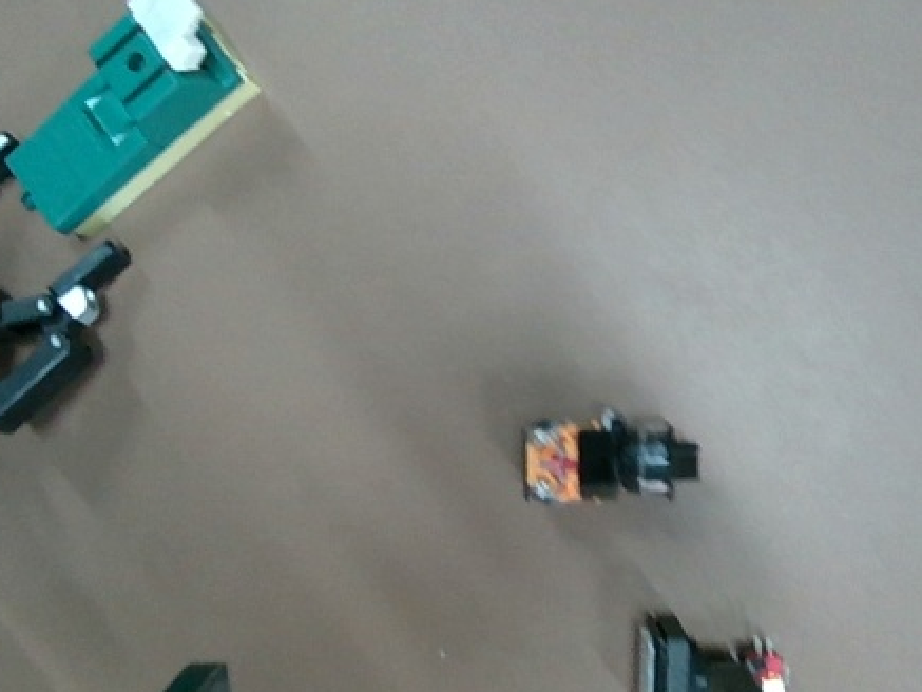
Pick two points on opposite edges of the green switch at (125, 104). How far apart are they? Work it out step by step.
Real size ≈ 12.1 cm
Opposite edges: (25, 193), (211, 30)
Size in pixels = √((211 - 25)² + (193 - 30)²) = 247 px
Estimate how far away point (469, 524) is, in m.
0.401
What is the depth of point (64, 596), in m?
0.439
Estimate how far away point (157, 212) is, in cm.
41.4
